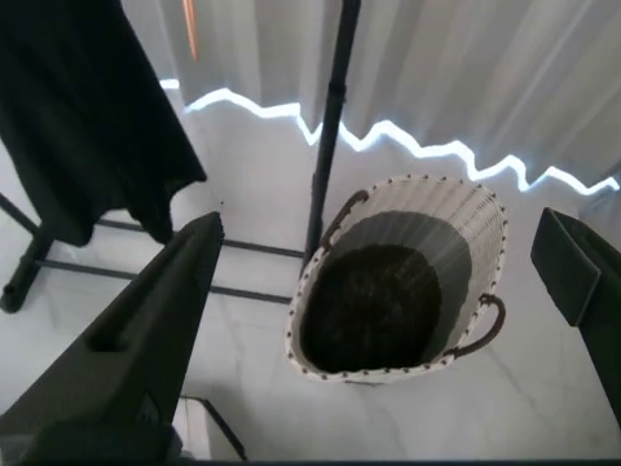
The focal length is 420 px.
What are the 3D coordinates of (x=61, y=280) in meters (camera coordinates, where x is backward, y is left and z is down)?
(-1.146, 0.644, 0.123)

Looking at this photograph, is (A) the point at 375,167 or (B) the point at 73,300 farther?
(A) the point at 375,167

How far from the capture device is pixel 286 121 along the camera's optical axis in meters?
1.44

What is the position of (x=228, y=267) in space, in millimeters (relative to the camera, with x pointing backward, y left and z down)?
(-1200, 226, 95)

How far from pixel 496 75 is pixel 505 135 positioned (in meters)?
0.24

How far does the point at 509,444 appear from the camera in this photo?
3.412ft

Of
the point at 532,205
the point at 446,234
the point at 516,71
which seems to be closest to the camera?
the point at 446,234

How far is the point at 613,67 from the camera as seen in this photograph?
1068 millimetres

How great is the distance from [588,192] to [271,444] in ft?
4.32

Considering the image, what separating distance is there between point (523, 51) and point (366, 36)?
0.43m

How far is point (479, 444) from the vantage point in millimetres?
1036

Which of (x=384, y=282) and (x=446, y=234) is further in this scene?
(x=384, y=282)

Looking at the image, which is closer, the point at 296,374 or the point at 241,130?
the point at 296,374

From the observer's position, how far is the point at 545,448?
3.413ft

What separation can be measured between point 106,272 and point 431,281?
861 millimetres

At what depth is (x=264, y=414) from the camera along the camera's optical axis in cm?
104.3

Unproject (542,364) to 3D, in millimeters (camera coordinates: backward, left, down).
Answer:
(-1132, -657, 372)

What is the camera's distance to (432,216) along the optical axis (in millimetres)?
961

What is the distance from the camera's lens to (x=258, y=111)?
4.725 feet

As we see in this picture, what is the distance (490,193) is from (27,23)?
78.3 centimetres

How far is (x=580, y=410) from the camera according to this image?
1083 mm

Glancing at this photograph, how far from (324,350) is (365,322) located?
13.9cm

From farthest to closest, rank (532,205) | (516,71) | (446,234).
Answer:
(532,205) → (516,71) → (446,234)
